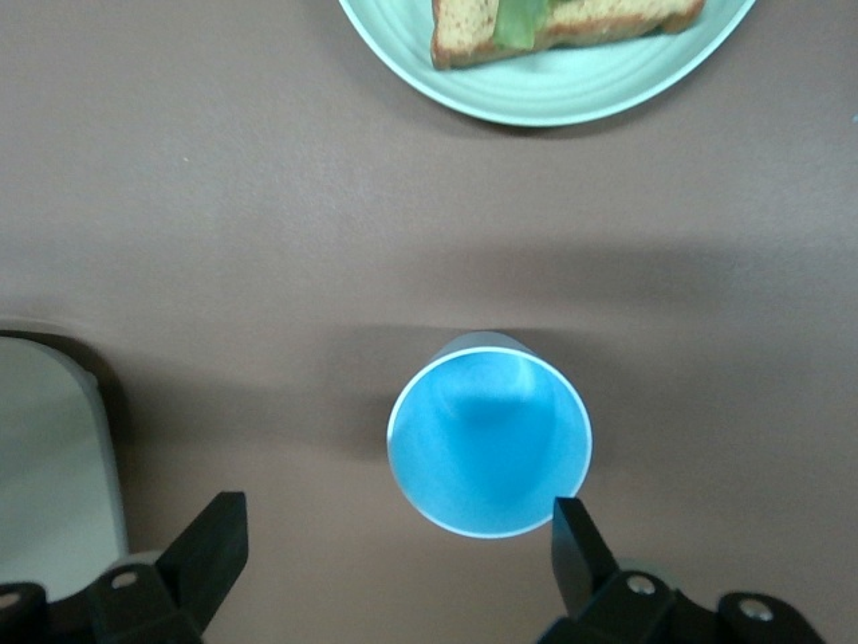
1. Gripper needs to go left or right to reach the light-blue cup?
Right
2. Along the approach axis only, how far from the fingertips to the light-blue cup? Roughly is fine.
Approx. 10 centimetres
